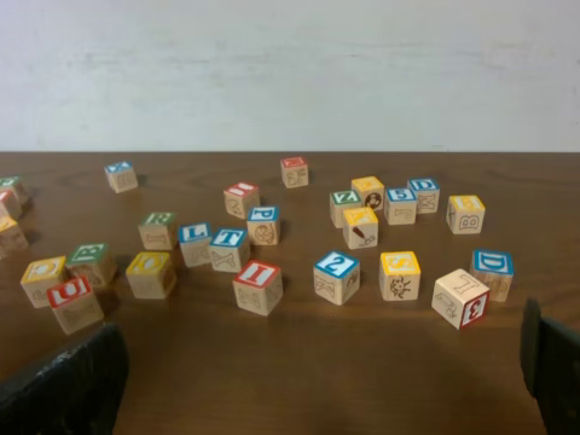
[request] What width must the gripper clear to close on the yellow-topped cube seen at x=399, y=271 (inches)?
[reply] Roughly 1.3 inches
